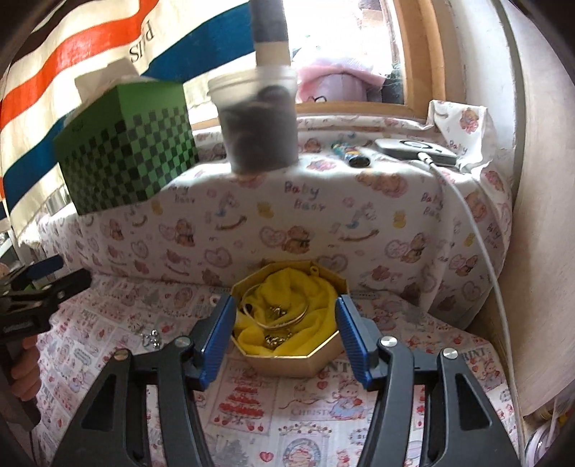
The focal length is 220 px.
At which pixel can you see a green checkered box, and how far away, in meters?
[125, 157], 0.166 meters

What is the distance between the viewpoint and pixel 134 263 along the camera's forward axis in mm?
286

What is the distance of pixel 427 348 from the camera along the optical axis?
179 mm

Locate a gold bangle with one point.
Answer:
[284, 321]

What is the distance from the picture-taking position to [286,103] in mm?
179

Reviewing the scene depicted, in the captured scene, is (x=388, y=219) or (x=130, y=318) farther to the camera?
(x=130, y=318)

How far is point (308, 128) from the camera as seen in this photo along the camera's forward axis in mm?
260

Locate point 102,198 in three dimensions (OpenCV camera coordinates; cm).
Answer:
(-22.6, -5.4, 19.8)

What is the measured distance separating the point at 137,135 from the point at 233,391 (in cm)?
26.2

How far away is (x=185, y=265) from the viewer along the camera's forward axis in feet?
0.89

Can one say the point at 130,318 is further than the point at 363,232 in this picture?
Yes

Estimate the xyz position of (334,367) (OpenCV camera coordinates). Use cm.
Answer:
(4.3, 11.1, 17.0)

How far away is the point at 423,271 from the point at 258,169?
21.7cm

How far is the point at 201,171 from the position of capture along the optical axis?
235mm

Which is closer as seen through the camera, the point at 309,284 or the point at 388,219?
the point at 388,219

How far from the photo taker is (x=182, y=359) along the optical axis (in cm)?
6.6

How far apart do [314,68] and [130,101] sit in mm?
281

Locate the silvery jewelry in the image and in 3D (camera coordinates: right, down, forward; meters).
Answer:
[152,338], at (-0.161, 0.115, 0.212)

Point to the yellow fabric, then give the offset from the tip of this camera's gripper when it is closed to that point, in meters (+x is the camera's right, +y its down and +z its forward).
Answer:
[288, 287], offset (0.001, 0.013, 0.105)

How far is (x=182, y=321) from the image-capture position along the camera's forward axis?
234mm

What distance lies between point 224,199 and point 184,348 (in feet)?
0.54
